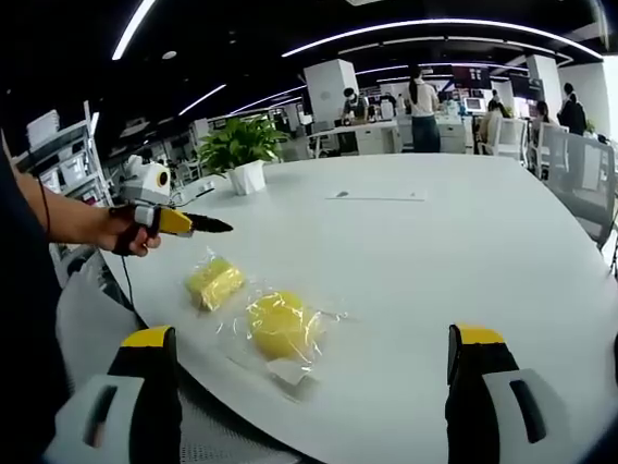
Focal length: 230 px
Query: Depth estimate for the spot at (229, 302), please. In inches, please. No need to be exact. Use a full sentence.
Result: The z-distance from the camera to the spot at (229, 302) is 14 in.
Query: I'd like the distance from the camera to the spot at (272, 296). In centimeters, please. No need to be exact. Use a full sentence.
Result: The distance from the camera to the spot at (272, 296) is 29 cm.
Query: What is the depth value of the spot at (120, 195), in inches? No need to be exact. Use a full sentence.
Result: In this image, the depth of the spot at (120, 195) is roughly 10 in.
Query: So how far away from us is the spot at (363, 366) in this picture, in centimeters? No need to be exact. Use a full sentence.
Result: Looking through the camera, the spot at (363, 366) is about 21 cm away.
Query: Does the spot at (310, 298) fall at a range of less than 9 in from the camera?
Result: No
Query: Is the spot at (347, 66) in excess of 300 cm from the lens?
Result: Yes
